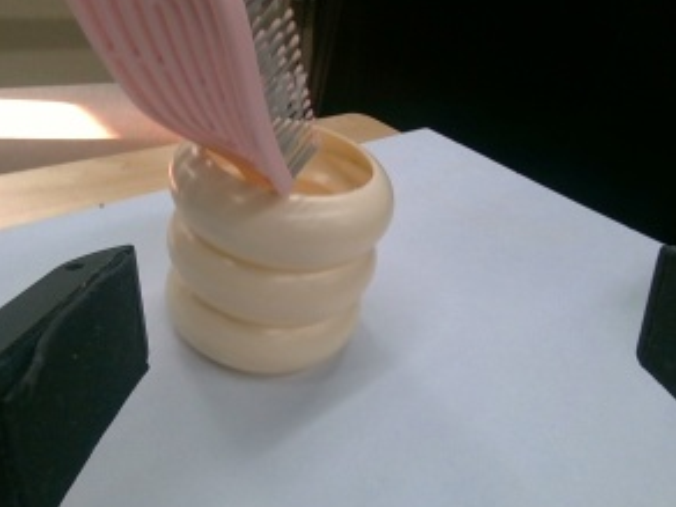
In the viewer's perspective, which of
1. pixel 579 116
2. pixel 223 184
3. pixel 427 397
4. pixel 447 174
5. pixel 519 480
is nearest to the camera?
pixel 223 184

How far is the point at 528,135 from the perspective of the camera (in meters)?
1.083

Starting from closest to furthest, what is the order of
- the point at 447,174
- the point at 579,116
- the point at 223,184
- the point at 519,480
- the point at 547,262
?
1. the point at 223,184
2. the point at 519,480
3. the point at 547,262
4. the point at 447,174
5. the point at 579,116

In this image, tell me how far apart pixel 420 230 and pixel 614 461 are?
0.204 m

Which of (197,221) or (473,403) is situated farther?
(473,403)

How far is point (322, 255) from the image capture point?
0.207m

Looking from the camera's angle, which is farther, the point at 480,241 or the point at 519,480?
the point at 480,241

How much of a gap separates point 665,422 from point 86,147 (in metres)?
1.814

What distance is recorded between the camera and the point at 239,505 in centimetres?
19.3

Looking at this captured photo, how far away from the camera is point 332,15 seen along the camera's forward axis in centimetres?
138.7

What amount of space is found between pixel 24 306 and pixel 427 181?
1.407ft

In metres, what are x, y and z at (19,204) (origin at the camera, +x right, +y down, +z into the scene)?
(-0.221, -0.034, 0.345)

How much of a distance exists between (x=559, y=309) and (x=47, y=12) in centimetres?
141.5

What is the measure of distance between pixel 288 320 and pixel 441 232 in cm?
20.7

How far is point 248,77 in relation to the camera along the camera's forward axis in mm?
144

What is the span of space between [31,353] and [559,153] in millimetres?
1127

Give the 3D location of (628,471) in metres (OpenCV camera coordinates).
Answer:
(0.143, 0.107, 0.246)

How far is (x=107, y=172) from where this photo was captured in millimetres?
403

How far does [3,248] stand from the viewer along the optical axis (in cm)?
28.1

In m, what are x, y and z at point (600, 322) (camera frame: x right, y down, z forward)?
(0.181, 0.048, 0.344)

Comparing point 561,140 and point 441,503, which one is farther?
point 561,140

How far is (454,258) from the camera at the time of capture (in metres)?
0.373

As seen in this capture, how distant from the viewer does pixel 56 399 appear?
0.066 metres
